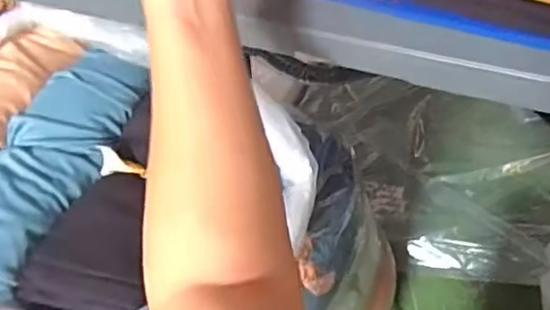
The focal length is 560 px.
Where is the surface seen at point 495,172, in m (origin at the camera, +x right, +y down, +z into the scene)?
(0.435, 0.041, 1.065)

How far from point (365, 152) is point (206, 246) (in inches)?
34.67

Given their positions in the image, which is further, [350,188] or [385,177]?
[385,177]

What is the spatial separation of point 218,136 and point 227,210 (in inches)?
1.77

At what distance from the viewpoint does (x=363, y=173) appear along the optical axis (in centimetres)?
116.9

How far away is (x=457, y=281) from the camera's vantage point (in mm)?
1026

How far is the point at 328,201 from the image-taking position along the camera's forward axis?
2.177 ft

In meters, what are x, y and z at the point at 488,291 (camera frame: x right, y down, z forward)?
(0.385, 0.254, 0.996)

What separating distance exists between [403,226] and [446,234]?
0.091 m

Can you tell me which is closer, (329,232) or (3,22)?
(329,232)

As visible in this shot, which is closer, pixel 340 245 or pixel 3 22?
pixel 340 245

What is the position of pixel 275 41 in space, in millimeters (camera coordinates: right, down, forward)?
(2, -96, 489)

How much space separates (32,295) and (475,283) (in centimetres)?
69.8

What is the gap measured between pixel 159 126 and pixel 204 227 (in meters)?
0.071

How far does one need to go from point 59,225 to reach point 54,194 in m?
0.035

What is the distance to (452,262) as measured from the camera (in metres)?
1.031

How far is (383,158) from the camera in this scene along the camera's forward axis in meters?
1.167

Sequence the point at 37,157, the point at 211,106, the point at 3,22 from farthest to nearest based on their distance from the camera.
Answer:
the point at 3,22, the point at 37,157, the point at 211,106

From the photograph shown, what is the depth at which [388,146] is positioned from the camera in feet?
3.857

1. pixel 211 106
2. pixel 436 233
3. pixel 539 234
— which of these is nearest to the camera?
pixel 211 106

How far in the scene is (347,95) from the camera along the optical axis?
125.3 centimetres

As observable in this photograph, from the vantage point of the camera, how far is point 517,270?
1023mm

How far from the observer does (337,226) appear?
0.683 metres
